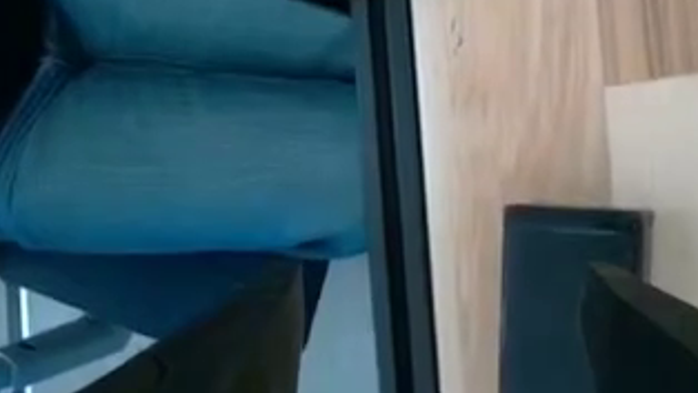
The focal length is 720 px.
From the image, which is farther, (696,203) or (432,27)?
(432,27)

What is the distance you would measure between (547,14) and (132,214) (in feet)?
0.88

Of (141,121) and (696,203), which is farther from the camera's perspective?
(141,121)

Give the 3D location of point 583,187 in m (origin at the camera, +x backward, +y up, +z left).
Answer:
(-0.187, 0.002, -0.061)

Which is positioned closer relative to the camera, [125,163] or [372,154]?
[372,154]

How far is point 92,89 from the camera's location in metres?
0.40

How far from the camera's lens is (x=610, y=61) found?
0.594 feet

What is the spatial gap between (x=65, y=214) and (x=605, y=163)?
0.30 meters

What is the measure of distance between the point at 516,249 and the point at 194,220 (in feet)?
0.80

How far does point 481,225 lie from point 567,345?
4.3 centimetres

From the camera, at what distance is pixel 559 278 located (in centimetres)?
17.5

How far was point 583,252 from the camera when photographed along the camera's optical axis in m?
0.17

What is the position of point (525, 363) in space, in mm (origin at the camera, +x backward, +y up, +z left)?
(-181, -42, -44)

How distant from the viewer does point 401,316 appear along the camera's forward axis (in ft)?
0.72

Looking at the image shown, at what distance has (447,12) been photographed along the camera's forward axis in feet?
0.67

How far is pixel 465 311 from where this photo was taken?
0.21 meters

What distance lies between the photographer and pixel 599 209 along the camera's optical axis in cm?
17.4

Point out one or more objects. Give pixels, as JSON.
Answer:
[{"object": "black block", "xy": [572, 331]}]
